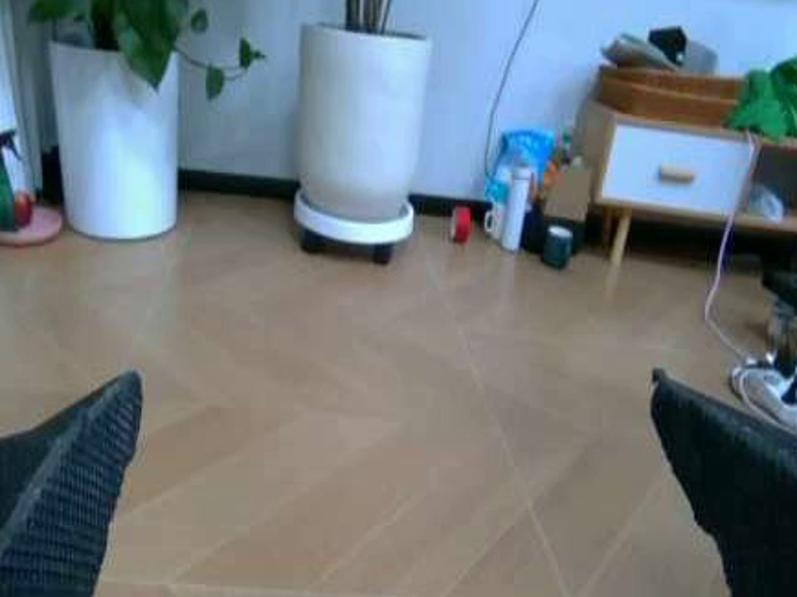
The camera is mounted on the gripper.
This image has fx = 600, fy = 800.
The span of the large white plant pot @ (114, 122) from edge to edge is 33.9 cm.
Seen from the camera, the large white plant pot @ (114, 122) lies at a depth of 170.7 cm.
